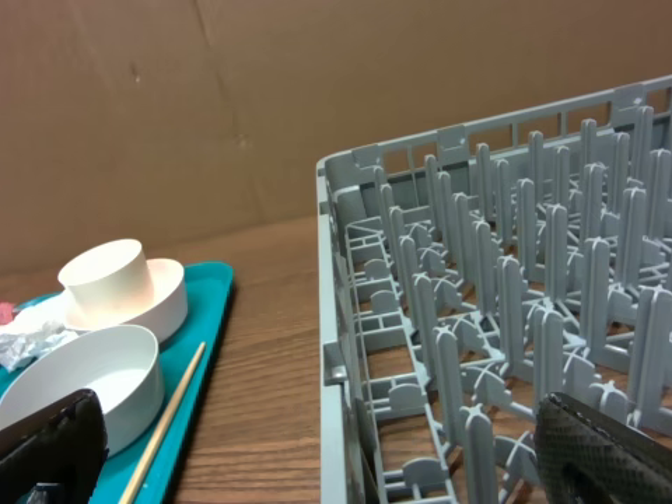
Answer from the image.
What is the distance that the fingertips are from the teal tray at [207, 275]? 44.7 cm
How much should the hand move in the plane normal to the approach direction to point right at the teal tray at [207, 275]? 13.0 cm to the left and 17.2 cm down
